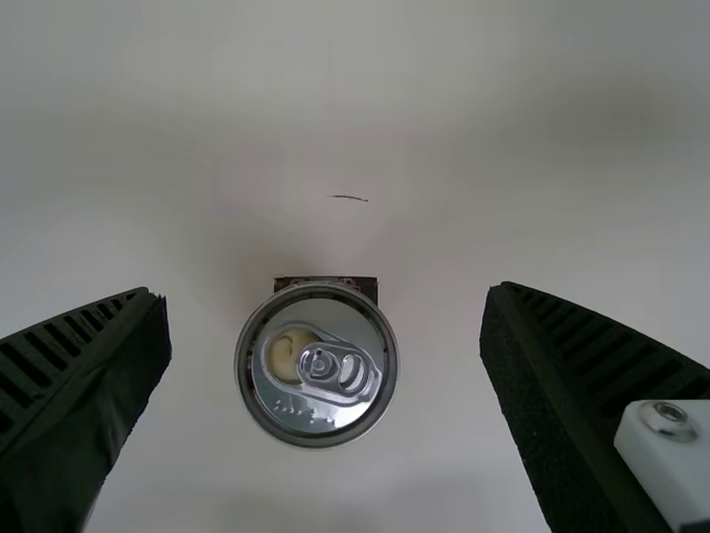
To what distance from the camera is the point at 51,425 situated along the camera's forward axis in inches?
2.69

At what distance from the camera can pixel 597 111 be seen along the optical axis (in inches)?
13.06

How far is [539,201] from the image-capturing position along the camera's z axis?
31.8 cm

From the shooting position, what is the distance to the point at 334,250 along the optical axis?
29.9 centimetres

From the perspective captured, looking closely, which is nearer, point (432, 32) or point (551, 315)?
point (551, 315)

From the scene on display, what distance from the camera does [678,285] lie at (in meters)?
0.321

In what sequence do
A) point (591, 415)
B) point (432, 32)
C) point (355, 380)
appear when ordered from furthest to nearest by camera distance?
point (432, 32) → point (355, 380) → point (591, 415)

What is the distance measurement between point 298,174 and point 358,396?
0.194m

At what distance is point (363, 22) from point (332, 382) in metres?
0.279

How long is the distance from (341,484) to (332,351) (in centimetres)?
17.7

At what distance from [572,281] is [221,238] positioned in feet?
0.826

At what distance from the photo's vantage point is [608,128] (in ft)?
1.086

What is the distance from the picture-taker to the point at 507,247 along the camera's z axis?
12.26 inches

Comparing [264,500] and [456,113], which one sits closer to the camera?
[264,500]

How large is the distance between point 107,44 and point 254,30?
102 millimetres

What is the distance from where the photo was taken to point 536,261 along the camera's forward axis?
1.025 feet

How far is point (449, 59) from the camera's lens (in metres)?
0.324

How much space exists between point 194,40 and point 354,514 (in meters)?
0.343

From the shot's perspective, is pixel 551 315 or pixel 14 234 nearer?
pixel 551 315

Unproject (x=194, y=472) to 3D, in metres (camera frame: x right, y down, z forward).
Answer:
(-0.103, 0.136, 0.274)

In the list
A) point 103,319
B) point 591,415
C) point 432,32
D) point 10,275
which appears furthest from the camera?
point 432,32

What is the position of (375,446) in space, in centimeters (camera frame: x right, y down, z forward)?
(1.3, 12.4, 28.7)

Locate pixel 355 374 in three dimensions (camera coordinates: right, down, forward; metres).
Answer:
(0.000, 0.039, 0.146)
